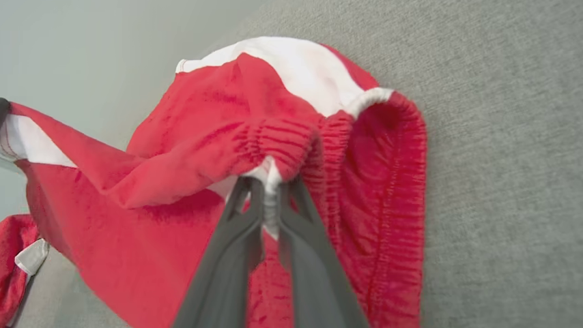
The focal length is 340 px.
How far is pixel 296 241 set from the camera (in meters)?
0.075

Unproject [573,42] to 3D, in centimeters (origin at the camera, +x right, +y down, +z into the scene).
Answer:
(10.5, -4.5, 13.0)

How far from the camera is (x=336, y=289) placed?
6.4cm

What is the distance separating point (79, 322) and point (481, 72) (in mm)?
339

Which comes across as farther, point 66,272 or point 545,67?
point 66,272

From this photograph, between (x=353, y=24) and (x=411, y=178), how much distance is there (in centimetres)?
11.6

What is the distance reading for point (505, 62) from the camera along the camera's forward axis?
143 mm

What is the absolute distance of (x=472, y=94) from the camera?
0.145 m

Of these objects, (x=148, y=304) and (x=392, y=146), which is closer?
(x=392, y=146)

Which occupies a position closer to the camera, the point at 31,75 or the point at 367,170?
the point at 367,170

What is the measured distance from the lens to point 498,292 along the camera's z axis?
0.115 meters

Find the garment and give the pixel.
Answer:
(204, 172)

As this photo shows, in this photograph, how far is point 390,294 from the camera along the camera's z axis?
130mm

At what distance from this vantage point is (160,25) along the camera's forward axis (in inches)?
26.05

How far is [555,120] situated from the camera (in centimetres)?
12.4

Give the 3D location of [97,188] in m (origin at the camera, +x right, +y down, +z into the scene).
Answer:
(-0.115, 0.015, 0.192)

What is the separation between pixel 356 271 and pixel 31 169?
243mm

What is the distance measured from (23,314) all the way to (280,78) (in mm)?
433
